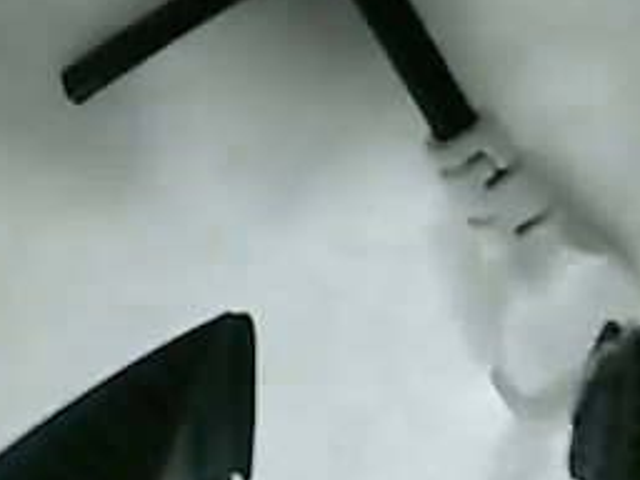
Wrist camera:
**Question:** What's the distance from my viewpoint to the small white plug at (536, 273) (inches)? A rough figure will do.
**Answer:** ~6 inches

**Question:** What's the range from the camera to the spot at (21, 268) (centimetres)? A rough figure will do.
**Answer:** ~14 centimetres

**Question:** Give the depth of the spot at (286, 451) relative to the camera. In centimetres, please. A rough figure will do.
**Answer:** ~16 centimetres

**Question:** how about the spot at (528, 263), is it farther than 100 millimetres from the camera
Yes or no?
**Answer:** yes

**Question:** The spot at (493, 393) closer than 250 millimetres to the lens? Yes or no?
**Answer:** yes

